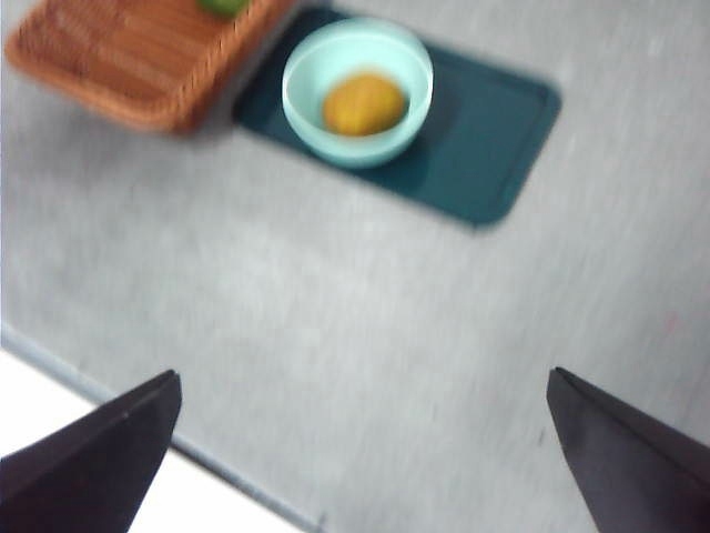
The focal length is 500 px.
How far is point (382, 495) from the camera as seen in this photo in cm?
34.6

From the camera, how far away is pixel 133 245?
42.6cm

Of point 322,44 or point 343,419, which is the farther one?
point 322,44

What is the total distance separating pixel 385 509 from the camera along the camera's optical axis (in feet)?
1.13

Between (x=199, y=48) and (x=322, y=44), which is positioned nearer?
(x=322, y=44)

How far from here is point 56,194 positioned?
0.45 m

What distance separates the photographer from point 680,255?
0.39 meters

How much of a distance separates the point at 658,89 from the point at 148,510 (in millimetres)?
535

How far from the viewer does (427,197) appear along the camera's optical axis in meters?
0.42

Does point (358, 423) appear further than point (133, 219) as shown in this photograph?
No

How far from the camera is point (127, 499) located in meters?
0.10

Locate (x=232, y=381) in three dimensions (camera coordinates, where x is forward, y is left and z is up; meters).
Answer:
(0.381, 0.100, -0.088)

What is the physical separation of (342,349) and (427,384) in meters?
0.07

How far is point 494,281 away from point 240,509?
0.25 metres

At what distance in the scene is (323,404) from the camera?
37.1 centimetres

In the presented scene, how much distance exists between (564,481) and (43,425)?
38.1 cm

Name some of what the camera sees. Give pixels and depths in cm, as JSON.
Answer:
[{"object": "brown wicker basket", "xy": [134, 50], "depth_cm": 48.9}, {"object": "dark rectangular plate", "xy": [499, 133], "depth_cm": 43.7}, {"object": "brown-orange fruit", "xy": [363, 102], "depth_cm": 39.7}]

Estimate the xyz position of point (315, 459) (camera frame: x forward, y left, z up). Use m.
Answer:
(0.358, 0.034, -0.138)
